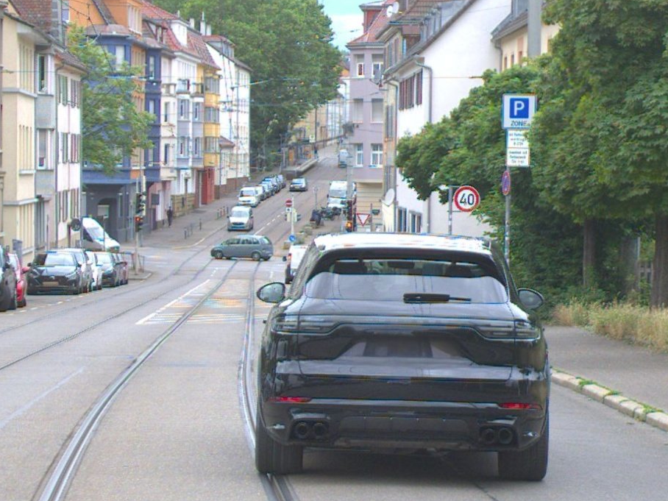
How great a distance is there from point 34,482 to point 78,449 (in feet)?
9.00

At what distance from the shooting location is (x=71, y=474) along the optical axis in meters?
17.3

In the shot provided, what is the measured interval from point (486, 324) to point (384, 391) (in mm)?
775

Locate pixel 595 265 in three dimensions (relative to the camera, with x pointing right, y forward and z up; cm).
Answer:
(533, 5134, -31)

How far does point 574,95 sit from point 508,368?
2483 centimetres

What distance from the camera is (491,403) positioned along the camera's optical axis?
15977 millimetres

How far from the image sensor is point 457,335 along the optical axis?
1595 cm

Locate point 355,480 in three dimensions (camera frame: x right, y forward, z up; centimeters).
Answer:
(15, 1682, -153)

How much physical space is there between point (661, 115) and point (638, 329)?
33.1ft

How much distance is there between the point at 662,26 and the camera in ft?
107

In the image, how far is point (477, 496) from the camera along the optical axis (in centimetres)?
1600

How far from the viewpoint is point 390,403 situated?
16.0 meters

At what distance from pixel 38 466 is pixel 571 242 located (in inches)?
1385

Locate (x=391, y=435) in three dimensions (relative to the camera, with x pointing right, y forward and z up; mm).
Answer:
(360, 16014, -1169)

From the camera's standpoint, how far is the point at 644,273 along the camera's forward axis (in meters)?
50.8

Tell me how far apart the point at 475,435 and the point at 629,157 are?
1774cm

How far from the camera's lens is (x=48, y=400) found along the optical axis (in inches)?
971

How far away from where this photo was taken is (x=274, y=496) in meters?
15.7

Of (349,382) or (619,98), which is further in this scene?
(619,98)
